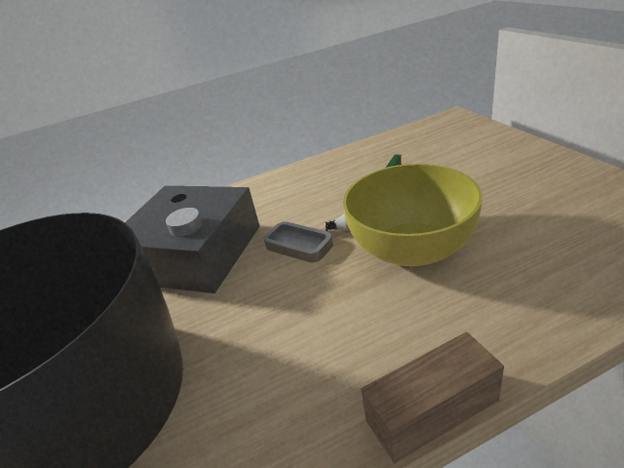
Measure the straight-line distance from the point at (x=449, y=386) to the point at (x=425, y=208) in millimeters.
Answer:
261
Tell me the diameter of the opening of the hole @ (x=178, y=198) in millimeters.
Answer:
21
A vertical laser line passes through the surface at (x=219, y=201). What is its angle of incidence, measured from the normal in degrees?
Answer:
0
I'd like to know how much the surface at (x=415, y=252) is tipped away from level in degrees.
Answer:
79
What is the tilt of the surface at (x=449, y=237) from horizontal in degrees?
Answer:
86
